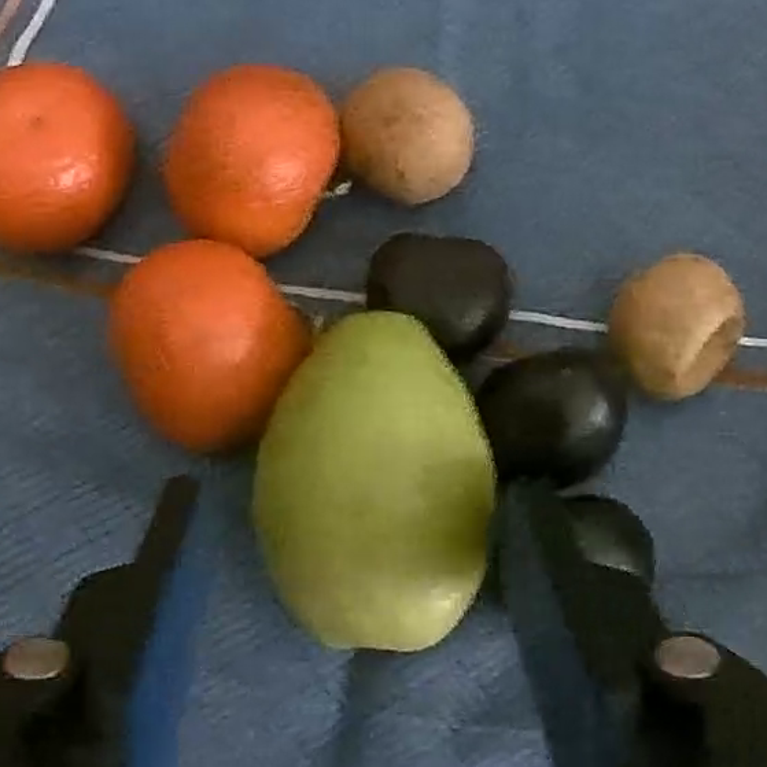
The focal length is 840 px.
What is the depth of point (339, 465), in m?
0.117
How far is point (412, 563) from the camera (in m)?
0.114
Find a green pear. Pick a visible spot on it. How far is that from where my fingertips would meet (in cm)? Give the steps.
Where the fingertips would meet: pixel (357, 513), depth ≈ 12.9 cm
Green pear: pixel (372, 465), depth ≈ 11.6 cm
Ahead = object depth - fingertip depth = 11.6 - 12.9 = -1.3 cm
Right of the fingertips ≈ 0.2 cm
Down from the fingertips ≈ -1.1 cm
Straight-line distance = sqrt(ahead^2 + right^2 + down^2) = sqrt((-1.3)^2 + 0.2^2 + (-1.1)^2) = 1.7 cm
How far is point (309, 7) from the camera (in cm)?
18.1
